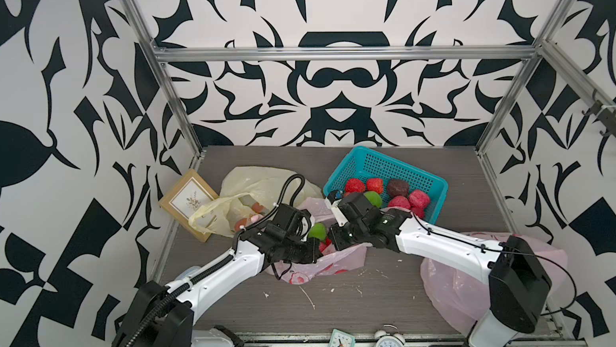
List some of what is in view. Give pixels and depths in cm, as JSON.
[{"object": "gold framed picture", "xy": [191, 192], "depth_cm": 93.0}, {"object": "small teal square clock", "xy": [341, 344], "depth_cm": 76.5}]
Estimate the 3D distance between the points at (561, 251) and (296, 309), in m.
0.709
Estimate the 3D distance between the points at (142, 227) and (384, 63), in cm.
92.2
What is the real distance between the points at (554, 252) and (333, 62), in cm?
82.4
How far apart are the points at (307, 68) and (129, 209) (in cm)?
69.3
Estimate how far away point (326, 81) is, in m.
1.047
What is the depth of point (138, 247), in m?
0.907
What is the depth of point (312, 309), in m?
0.841
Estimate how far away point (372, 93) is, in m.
1.073
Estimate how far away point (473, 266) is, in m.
0.485
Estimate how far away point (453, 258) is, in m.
0.515
